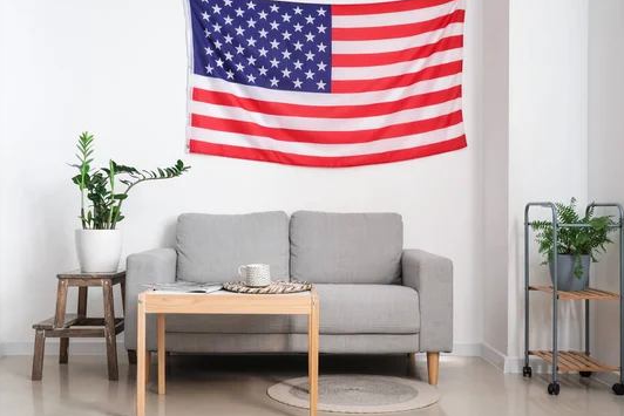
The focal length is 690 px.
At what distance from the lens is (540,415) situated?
9.60 feet

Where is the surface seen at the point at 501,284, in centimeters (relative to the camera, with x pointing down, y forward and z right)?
(43, 392, 107)

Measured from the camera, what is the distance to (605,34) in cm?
357

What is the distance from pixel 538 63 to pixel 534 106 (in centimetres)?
23

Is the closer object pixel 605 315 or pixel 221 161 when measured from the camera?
pixel 605 315

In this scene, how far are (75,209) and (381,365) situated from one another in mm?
2047

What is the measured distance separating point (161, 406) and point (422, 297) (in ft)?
4.35

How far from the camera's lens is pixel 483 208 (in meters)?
4.26

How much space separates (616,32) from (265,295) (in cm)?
221

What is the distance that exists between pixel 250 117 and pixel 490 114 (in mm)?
1450

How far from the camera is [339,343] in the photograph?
11.1ft

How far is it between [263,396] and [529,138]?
1.99m

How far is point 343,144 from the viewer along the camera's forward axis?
14.1ft

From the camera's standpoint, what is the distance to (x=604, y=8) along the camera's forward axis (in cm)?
359

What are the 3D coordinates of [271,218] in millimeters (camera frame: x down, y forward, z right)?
(61, 3981, -232)

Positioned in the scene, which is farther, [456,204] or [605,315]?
[456,204]

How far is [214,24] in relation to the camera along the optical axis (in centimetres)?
421

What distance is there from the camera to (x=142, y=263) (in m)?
3.40

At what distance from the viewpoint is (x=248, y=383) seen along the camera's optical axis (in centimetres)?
345

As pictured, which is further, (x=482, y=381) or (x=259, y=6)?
(x=259, y=6)

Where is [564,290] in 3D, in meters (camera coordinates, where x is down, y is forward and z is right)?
(0.41, 3.48, 1.27)
